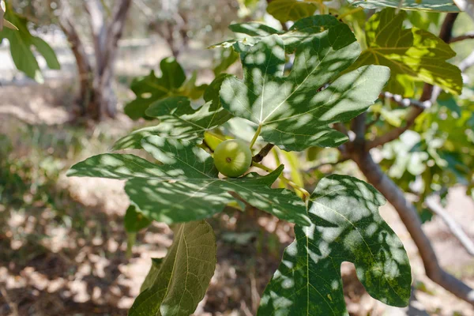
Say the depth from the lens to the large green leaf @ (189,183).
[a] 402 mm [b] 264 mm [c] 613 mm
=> [a] 402 mm
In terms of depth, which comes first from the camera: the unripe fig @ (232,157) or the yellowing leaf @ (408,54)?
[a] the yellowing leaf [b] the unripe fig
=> [b] the unripe fig
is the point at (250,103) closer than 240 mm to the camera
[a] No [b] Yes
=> [a] No
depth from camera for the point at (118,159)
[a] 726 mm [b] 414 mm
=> [b] 414 mm
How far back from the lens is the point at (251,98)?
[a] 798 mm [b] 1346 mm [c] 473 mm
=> [c] 473 mm
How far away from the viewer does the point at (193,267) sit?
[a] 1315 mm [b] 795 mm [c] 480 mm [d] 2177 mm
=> [c] 480 mm
